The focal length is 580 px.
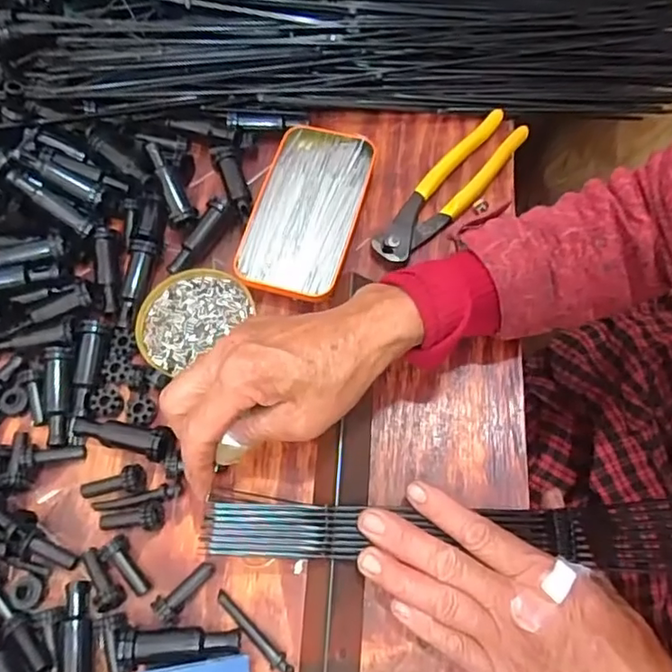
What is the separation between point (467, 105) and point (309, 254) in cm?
19.7

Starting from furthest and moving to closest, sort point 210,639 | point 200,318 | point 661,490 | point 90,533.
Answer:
point 661,490, point 200,318, point 90,533, point 210,639

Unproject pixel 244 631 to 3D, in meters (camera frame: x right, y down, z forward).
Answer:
(-0.053, 0.175, 0.340)

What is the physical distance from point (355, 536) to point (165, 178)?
0.297 m

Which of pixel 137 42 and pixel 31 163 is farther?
pixel 137 42

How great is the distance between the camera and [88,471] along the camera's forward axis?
39.1cm

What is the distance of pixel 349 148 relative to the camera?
18.61 inches

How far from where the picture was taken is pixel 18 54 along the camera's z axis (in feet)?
1.670

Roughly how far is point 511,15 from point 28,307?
18.06 inches

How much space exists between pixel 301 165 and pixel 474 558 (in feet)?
1.020

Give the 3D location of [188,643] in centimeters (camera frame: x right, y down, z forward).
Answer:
(-8.4, 17.7, 33.3)

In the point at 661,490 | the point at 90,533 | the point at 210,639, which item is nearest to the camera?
the point at 210,639

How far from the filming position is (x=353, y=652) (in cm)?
32.8

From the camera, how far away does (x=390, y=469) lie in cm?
37.5

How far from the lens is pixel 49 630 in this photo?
340 millimetres

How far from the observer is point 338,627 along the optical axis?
0.329 metres

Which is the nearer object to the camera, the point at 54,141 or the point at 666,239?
the point at 666,239

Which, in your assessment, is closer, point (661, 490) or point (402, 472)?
point (402, 472)

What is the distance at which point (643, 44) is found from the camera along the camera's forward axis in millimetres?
503

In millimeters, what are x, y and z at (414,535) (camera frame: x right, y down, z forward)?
(46, 116, 334)

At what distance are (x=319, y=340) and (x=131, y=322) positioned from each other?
0.551 ft

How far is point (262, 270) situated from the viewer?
42.3 centimetres

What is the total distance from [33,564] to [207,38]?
1.360 feet
